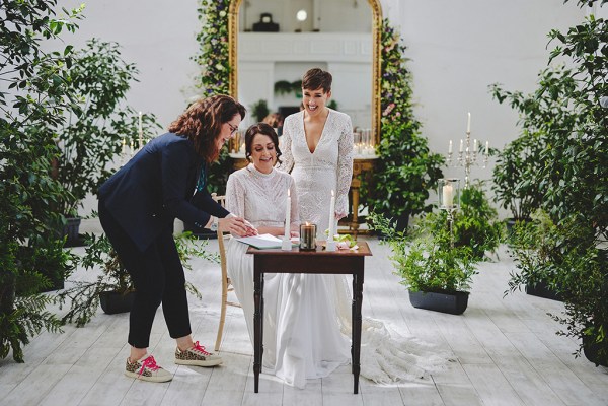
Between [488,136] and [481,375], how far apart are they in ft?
16.8

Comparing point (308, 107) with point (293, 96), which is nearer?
point (308, 107)

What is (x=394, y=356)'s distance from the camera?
405 centimetres

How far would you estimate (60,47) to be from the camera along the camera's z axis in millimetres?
8391

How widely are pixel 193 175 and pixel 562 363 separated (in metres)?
2.13

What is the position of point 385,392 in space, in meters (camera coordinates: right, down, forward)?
(0.37, 0.87, 3.62)

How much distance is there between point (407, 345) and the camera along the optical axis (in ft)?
14.0

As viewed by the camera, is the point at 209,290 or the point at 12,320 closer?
the point at 12,320

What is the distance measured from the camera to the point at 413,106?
8.60 m

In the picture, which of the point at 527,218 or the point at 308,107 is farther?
the point at 527,218

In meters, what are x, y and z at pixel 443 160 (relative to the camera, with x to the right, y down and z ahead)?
(1.43, -0.43, 8.07)

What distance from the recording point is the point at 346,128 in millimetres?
4590

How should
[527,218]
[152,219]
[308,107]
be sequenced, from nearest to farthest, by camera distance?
[152,219], [308,107], [527,218]

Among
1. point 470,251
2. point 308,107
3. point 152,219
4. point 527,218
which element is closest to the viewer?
point 152,219

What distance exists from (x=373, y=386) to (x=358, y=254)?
719 mm

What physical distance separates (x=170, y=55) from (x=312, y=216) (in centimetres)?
449

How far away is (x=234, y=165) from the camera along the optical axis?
833 centimetres

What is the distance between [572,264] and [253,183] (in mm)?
1735

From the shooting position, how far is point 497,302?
216 inches

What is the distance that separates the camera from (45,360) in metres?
4.02

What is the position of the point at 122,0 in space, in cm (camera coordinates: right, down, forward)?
(-194, -216, 841)

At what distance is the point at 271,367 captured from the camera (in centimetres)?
390

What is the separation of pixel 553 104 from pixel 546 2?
5.34 ft
